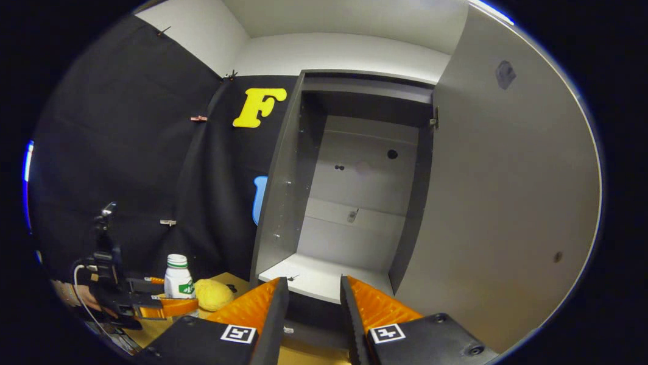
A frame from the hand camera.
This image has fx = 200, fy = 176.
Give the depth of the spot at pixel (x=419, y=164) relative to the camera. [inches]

21.1in

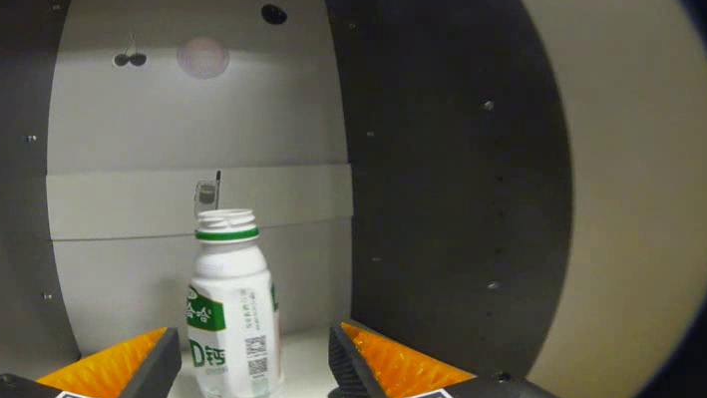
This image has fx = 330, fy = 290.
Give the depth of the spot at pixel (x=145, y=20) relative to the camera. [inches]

10.5in

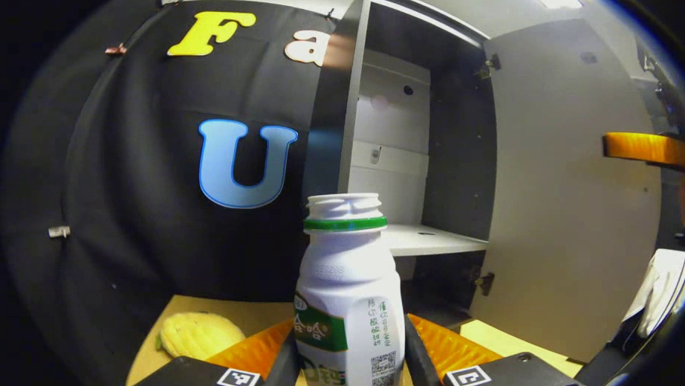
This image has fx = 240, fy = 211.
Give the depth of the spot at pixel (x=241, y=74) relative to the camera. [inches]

26.6in

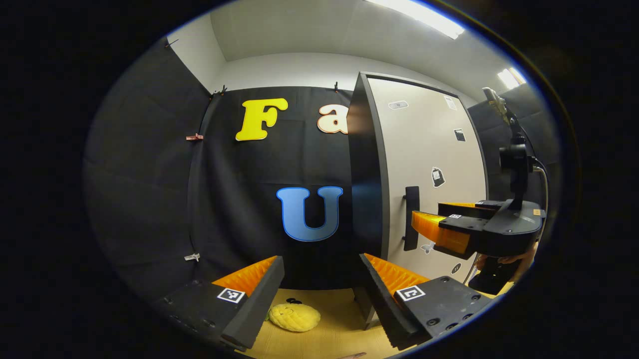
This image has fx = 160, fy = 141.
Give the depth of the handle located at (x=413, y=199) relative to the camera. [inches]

10.9in

